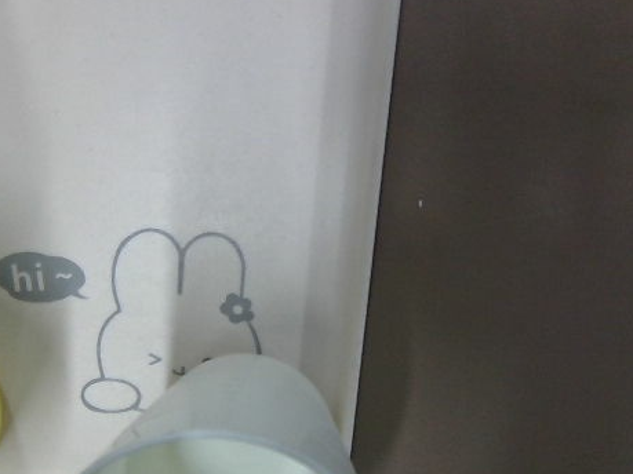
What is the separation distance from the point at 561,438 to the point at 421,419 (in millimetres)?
49

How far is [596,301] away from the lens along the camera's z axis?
0.20 meters

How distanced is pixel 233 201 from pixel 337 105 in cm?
4.3

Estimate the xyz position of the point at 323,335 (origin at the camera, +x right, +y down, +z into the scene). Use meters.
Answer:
(0.002, 0.032, 0.203)

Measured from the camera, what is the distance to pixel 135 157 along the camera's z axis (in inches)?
7.65

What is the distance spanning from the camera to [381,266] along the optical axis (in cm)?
20.2

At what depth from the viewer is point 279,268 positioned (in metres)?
0.20

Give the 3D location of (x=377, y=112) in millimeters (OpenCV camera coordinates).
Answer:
(18, -37, 192)

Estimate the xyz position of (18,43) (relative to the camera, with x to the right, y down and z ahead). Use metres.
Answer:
(-0.086, -0.056, 0.188)

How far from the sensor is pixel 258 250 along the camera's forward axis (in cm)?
19.9

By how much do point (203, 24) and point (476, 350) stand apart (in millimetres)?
132

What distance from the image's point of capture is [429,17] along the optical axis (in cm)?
19.1

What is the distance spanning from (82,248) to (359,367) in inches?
3.73

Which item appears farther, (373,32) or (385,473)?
(385,473)

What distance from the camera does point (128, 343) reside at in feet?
0.67

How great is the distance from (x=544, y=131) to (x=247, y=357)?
11.5cm

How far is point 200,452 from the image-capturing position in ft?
0.68

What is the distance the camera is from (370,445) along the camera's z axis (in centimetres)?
21.1

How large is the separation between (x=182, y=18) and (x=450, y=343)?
12.9 cm
